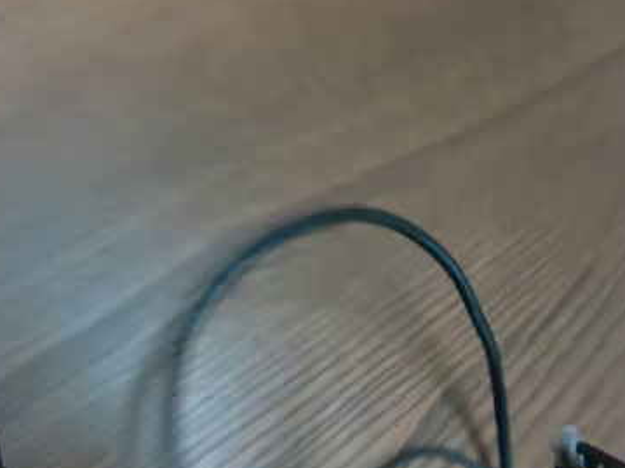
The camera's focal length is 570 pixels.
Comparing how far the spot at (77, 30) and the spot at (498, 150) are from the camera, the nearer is the spot at (77, 30).
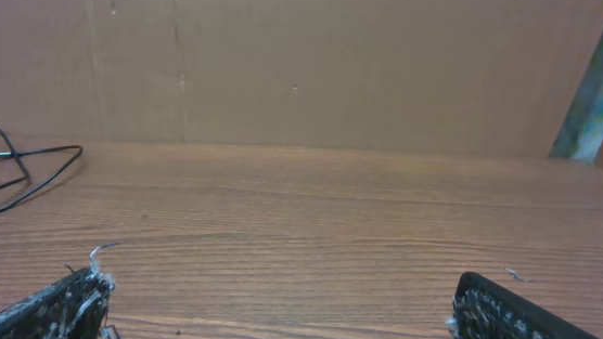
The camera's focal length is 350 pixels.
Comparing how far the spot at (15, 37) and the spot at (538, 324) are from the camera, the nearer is the spot at (538, 324).
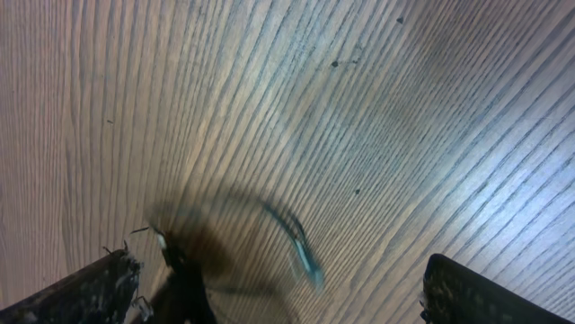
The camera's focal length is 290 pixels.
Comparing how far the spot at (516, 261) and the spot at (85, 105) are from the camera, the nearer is the spot at (516, 261).
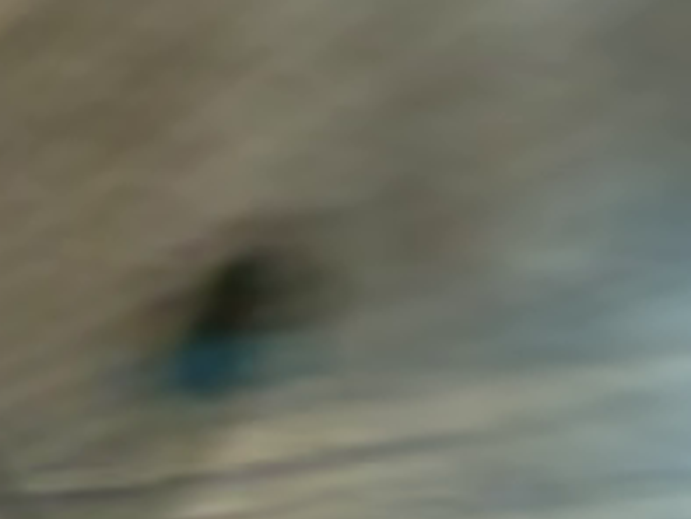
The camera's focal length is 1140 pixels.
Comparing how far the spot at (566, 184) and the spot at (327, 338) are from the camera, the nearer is the spot at (566, 184).
